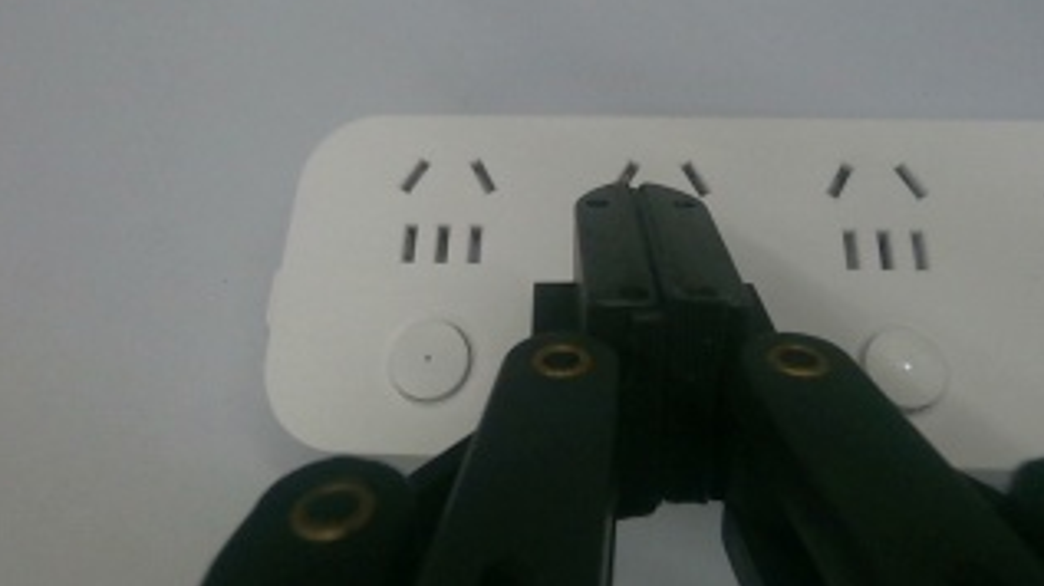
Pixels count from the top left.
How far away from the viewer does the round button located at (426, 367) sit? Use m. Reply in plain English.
Looking through the camera, the round button located at (426, 367) is about 0.128 meters away.

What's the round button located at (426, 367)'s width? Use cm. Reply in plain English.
The estimated width of the round button located at (426, 367) is 1.4 centimeters.

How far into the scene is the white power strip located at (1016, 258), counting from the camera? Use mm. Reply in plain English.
The depth of the white power strip located at (1016, 258) is 133 millimeters.

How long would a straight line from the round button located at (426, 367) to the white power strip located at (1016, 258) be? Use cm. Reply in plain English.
The actual distance between the round button located at (426, 367) and the white power strip located at (1016, 258) is close to 11.1 centimeters.

